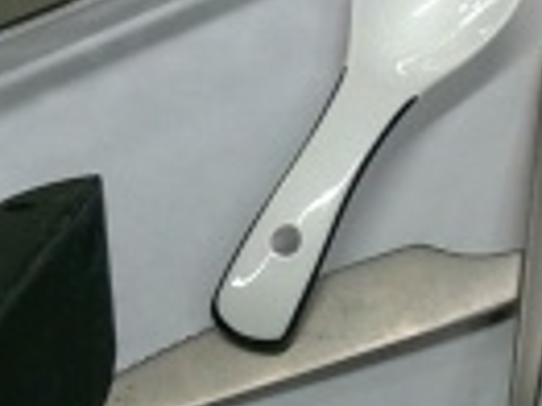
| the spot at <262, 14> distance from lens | 23.2 centimeters. |
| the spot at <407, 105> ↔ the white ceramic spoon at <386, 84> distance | 0.7 centimeters. |
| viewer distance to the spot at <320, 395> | 17.5 centimeters. |
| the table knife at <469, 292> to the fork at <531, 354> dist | 2.0 centimeters. |
